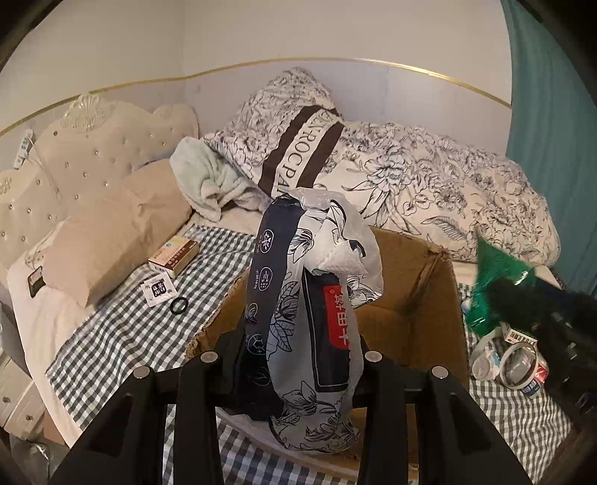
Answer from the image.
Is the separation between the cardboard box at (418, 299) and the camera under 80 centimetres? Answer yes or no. Yes
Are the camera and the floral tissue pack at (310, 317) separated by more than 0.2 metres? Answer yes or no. No
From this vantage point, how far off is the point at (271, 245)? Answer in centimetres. Around 9.0 centimetres
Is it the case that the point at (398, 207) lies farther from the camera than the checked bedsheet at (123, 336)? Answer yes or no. Yes
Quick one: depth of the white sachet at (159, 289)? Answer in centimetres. Around 40.0 centimetres
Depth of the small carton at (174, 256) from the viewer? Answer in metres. Around 0.454 metres
